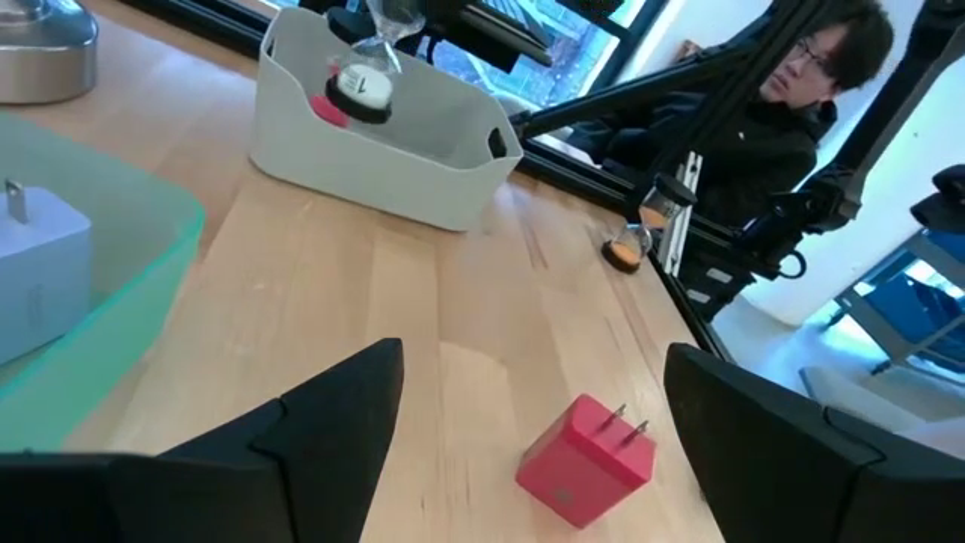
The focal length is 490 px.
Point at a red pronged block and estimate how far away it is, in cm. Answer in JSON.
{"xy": [588, 459], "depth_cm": 23.2}
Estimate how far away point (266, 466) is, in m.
0.056
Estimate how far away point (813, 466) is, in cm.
6.3
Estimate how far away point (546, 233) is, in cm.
49.6
